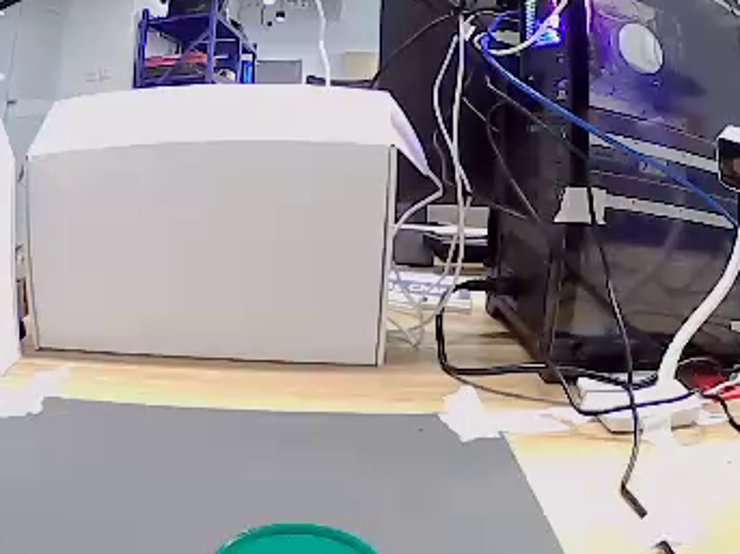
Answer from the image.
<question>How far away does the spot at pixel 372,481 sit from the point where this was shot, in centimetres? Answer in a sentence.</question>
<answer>The spot at pixel 372,481 has a depth from the camera of 35.3 centimetres.</answer>
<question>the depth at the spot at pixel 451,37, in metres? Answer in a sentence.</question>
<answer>Looking through the camera, the spot at pixel 451,37 is about 0.595 metres away.</answer>
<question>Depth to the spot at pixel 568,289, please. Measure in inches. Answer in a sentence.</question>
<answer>Looking through the camera, the spot at pixel 568,289 is about 19.4 inches away.</answer>
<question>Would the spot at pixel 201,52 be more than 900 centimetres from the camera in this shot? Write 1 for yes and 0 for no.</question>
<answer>0</answer>
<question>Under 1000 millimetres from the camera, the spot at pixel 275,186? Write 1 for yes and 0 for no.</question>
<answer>1</answer>
